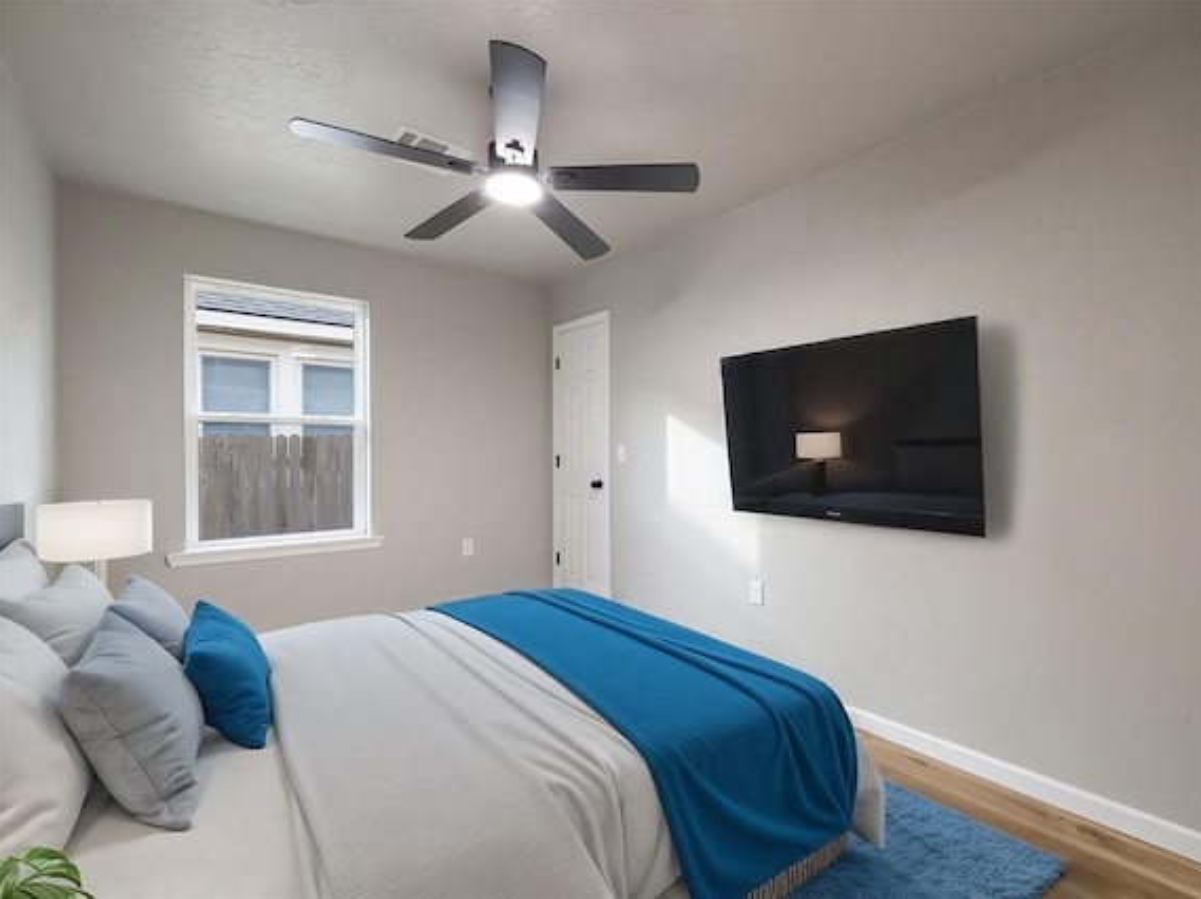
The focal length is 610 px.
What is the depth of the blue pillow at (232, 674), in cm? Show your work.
Edges: (200, 601), (260, 748)
Physical size ≈ 39.9 cm
Apparent size = √((260 - 200)² + (748 - 601)²) = 159 px
Depth = focal length · physical size / apparent size = 610 · 39.9 / 159 = 153.1 cm
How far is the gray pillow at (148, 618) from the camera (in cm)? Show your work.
Edges: (109, 605), (183, 659)
Physical size ≈ 25.2 cm
Apparent size = √((183 - 109)² + (659 - 605)²) = 92 px
Depth = focal length · physical size / apparent size = 610 · 25.2 / 92 = 167.1 cm
